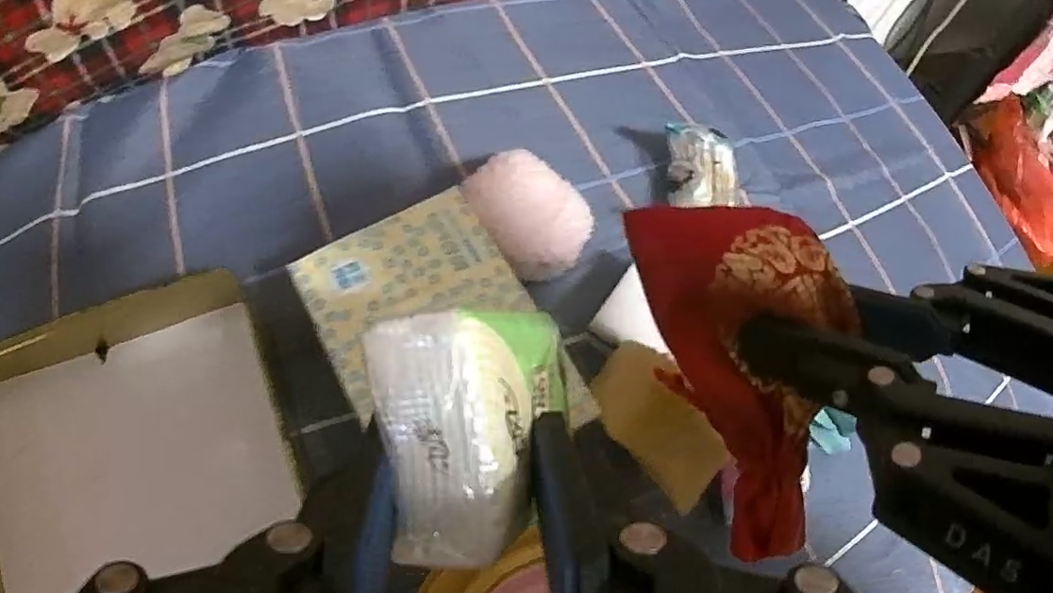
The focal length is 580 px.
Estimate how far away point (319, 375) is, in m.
0.29
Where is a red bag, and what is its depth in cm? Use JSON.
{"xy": [711, 266], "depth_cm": 14.7}
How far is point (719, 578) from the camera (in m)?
0.07
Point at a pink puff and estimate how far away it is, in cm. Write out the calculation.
Location: (539, 220)
Edge pixels: (494, 156), (570, 265)
Size in pixels = sqrt((570 - 494)^2 + (265 - 156)^2) = 133 px
True size ≈ 7.2 cm
Distance from the camera = focal length * true size / size in pixels = 580 * 7.2 / 133 = 31.4 cm
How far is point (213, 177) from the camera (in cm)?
33.7
